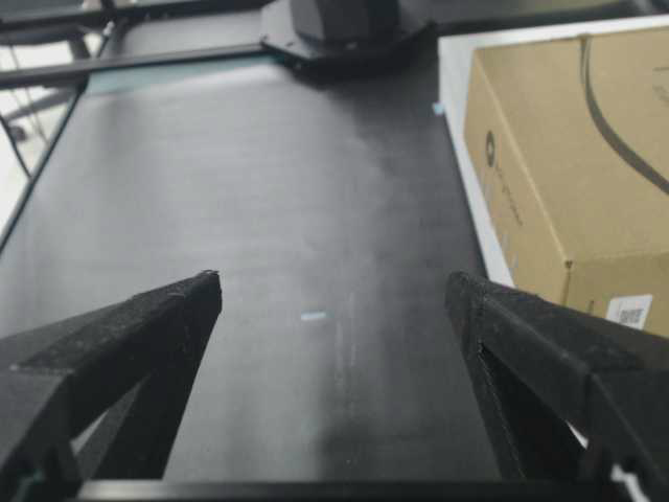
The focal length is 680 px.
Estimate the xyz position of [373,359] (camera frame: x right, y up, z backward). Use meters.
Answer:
(0.029, -0.066, -0.453)

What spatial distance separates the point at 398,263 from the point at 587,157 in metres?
0.18

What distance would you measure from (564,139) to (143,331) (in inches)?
12.81

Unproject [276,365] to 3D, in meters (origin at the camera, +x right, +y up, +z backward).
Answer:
(-0.036, -0.071, -0.458)

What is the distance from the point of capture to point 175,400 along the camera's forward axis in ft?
0.43

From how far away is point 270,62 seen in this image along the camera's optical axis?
77.9cm

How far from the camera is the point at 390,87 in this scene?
71.1 centimetres

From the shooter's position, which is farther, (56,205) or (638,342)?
(56,205)

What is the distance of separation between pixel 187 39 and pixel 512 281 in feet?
1.96

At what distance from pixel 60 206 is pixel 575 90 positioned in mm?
444

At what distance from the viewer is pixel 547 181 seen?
0.36m

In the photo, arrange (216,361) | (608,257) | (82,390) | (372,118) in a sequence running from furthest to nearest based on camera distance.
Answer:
1. (372,118)
2. (216,361)
3. (608,257)
4. (82,390)

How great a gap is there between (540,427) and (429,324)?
0.35 metres

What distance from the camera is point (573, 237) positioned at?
326mm

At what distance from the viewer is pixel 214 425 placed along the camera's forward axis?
0.43m

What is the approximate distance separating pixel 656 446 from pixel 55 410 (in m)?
0.07

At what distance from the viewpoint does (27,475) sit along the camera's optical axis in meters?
0.08

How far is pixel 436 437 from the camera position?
15.95 inches

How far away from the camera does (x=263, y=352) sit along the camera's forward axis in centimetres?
46.6

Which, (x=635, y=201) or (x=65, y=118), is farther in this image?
(x=65, y=118)

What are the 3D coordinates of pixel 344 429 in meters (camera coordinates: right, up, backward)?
(0.009, -0.103, -0.416)

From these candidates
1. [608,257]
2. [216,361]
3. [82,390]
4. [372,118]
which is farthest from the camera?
[372,118]

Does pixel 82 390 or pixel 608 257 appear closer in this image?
pixel 82 390
